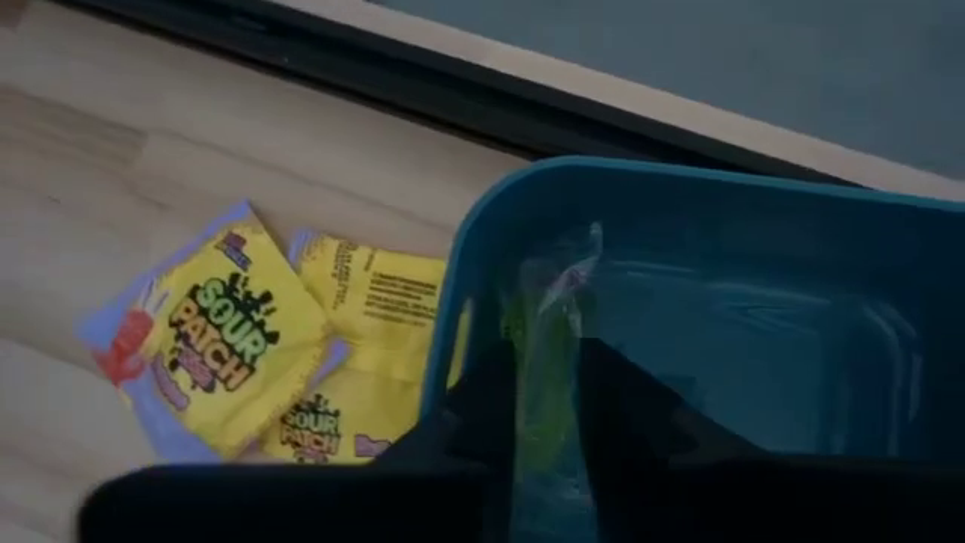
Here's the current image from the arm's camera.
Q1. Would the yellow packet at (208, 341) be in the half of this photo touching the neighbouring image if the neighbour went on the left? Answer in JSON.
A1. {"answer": "yes"}

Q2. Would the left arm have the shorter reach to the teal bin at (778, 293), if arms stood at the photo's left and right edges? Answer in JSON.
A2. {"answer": "no"}

